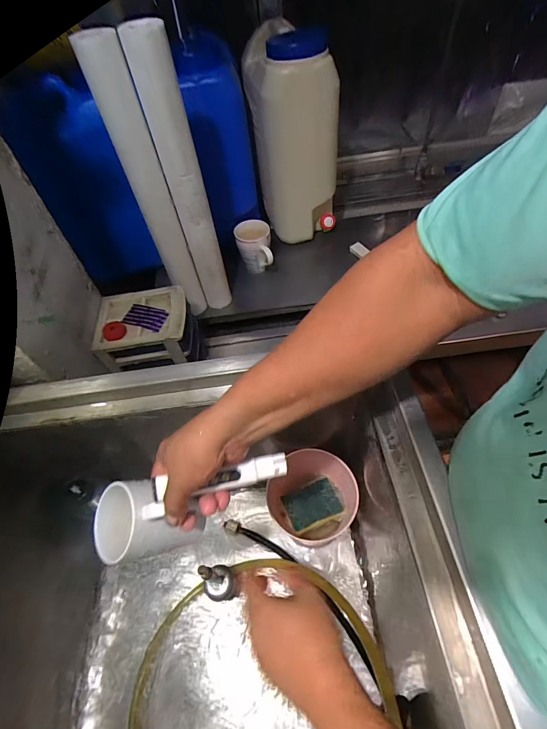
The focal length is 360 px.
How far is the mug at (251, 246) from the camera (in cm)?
89.8
